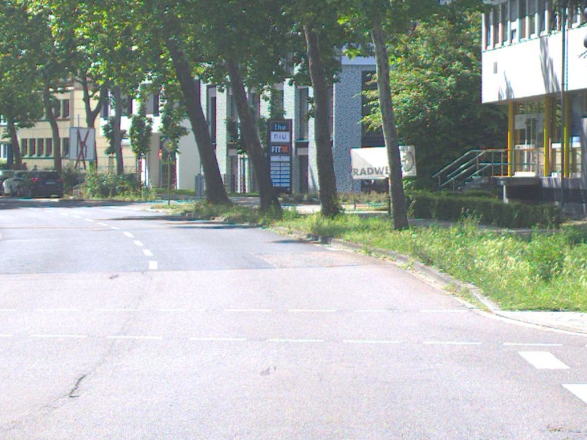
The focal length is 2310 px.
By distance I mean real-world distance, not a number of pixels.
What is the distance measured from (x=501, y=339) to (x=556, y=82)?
186ft

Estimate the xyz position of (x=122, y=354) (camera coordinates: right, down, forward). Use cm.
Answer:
(-133, 104, 1814)

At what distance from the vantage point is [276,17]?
6403 cm

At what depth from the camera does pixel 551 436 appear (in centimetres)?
1247

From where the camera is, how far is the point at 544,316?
22.2 m

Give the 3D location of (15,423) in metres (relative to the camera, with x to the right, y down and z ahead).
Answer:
(-1.56, 1.13, 13.05)

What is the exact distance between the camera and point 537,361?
698 inches

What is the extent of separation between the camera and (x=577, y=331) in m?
20.6

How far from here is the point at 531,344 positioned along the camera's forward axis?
19344 millimetres

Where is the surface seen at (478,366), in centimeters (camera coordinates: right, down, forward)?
(138, 109, 1723)

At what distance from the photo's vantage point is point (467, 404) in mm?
14428

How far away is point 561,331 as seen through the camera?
20.6 metres

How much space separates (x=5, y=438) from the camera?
482 inches
